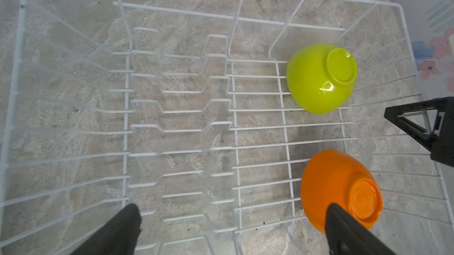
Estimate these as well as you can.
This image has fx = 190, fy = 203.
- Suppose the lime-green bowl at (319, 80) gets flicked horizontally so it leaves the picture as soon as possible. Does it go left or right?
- right
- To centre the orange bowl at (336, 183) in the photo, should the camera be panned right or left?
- right
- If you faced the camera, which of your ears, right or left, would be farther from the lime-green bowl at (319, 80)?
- right
